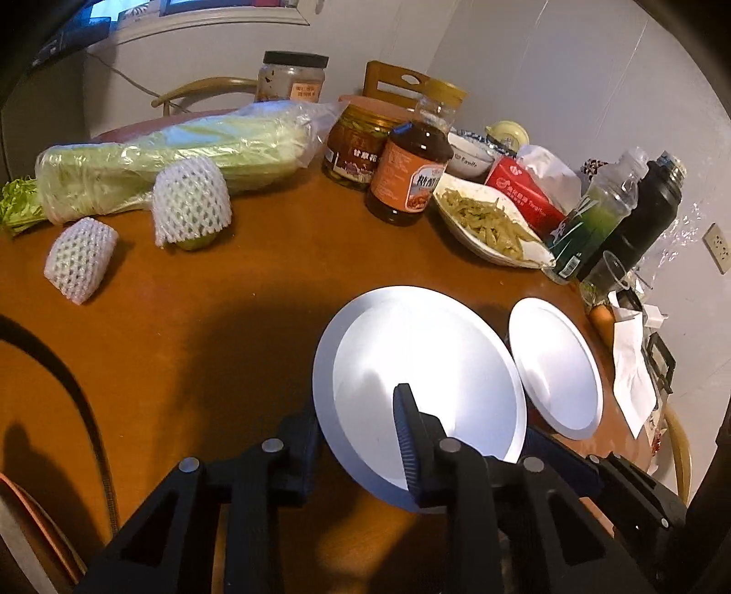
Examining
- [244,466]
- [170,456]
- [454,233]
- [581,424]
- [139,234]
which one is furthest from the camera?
[454,233]

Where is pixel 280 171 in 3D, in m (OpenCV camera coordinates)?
(-0.071, -0.127, 0.209)

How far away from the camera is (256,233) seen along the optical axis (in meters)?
0.212

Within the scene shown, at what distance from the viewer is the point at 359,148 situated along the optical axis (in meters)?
0.251

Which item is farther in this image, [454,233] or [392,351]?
[454,233]

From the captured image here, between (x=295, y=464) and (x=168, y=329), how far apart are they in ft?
0.429

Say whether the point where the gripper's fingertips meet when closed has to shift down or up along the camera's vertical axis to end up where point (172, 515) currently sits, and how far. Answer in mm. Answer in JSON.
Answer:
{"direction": "down", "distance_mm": 18}

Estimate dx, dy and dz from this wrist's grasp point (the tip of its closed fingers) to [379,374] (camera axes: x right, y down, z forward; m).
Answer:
(0.009, -0.005, 0.020)

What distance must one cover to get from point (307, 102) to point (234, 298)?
0.614 feet

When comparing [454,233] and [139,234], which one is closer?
[139,234]

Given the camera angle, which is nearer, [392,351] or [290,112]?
[392,351]

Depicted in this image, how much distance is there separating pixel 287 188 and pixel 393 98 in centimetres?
97.4

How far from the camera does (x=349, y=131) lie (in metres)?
0.241

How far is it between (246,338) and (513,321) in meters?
0.166

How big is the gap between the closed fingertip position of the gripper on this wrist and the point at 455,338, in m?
0.062

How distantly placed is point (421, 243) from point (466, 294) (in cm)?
6.8

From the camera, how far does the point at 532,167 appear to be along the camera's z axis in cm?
32.9

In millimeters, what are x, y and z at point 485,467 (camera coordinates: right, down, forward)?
(34, 41, 65)

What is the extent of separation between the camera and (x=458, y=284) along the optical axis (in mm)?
249

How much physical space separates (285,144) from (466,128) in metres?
1.074

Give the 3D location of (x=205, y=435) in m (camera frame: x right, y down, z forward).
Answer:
(-0.083, 0.061, 0.122)

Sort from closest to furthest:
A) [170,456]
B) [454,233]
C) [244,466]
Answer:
[244,466]
[170,456]
[454,233]

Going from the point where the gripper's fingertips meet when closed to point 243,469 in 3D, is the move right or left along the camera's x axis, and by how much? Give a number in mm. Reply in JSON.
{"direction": "left", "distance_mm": 34}

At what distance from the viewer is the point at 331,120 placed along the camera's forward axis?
0.207 meters

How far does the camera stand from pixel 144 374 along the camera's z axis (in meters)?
0.126

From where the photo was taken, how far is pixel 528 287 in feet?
0.954

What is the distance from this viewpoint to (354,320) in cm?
12.7
